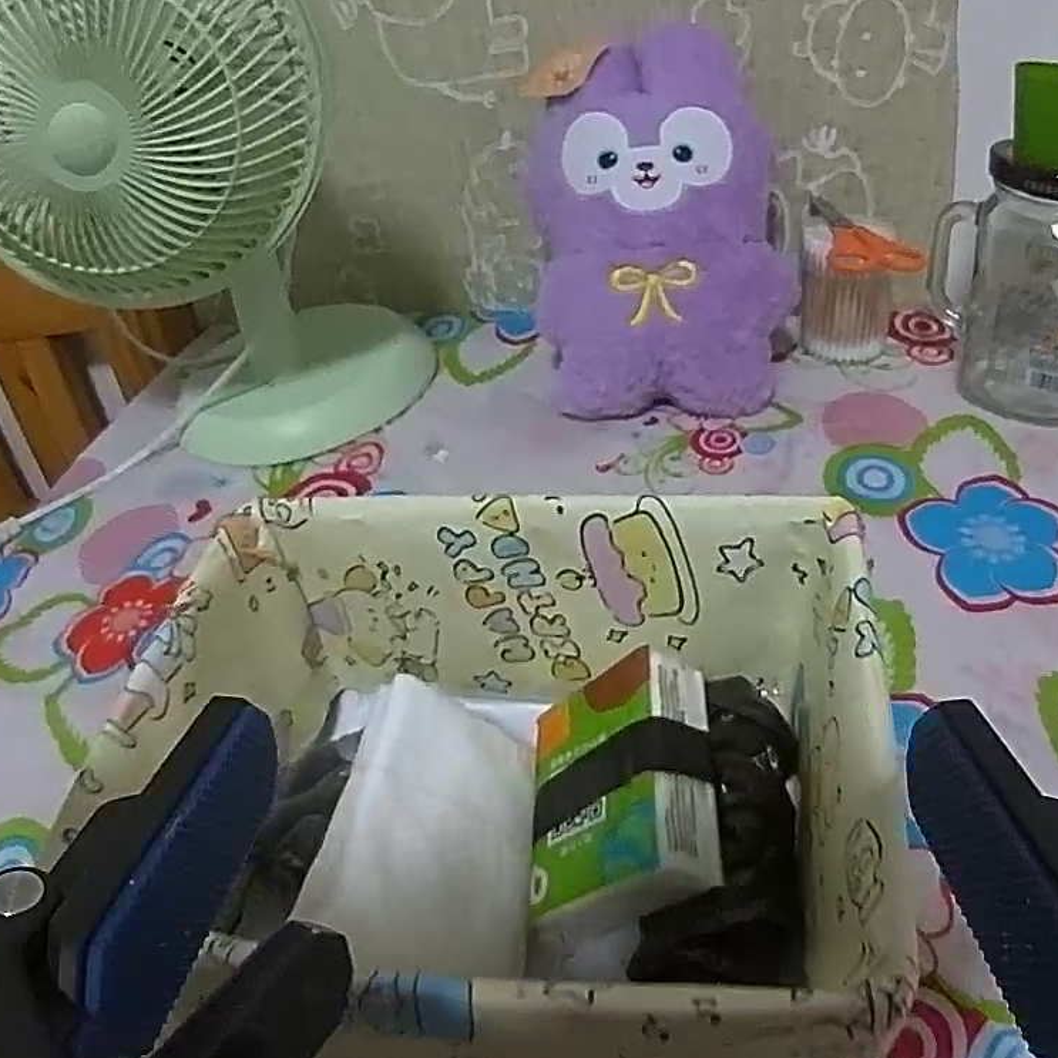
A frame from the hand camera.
To end up at the purple plush bunny @ 648,180, should the fabric storage box @ 315,598 be nudged left or right? Answer in JSON.
=> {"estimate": "right"}
left or right: which way must the green desk fan @ 126,57 shift to be centred horizontally in the frame? Answer in JSON.
=> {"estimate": "right"}
From the camera's point of view, does the fabric storage box @ 315,598 need to move closer or farther to get to the purple plush bunny @ 648,180? Answer in JSON.
=> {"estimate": "farther"}
